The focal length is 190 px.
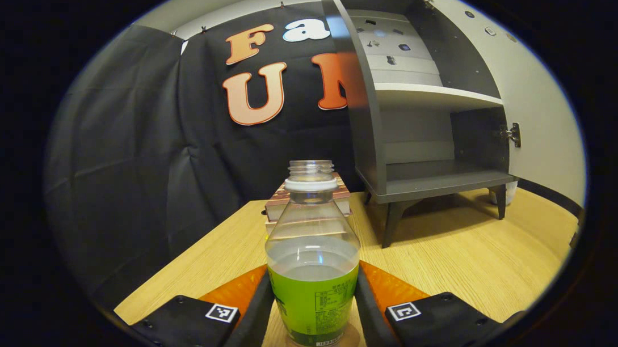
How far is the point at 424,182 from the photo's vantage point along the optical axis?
303 millimetres

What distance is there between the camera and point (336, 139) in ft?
2.321

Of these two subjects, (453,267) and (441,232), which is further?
(441,232)

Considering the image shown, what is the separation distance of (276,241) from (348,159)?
65.1 centimetres

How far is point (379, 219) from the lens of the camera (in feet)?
1.513

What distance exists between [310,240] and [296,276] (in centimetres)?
2.6

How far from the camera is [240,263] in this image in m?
0.343

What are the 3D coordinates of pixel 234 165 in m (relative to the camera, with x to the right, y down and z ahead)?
(-0.350, -0.043, 0.796)

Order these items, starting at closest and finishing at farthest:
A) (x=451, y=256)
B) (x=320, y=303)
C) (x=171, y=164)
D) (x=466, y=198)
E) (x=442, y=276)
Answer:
(x=320, y=303)
(x=442, y=276)
(x=451, y=256)
(x=466, y=198)
(x=171, y=164)

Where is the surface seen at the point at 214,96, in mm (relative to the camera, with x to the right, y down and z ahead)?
(-474, -444, 748)

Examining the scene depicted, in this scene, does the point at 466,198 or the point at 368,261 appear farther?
the point at 466,198

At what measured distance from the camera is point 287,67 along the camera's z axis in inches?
26.46

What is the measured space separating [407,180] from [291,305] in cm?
33.8

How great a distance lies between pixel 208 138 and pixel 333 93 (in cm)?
63.2

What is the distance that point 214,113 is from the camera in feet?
2.521

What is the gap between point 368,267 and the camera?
113 mm

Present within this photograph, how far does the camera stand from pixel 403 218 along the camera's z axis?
1.411 feet

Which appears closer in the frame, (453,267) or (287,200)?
(453,267)

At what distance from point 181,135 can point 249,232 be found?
67.4 centimetres

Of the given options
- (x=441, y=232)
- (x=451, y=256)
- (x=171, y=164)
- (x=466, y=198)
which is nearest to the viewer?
(x=451, y=256)

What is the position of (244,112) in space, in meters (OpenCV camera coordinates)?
(-0.288, -0.313, 0.739)

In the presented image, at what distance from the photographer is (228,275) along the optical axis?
295 millimetres

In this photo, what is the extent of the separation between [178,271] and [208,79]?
3.152ft
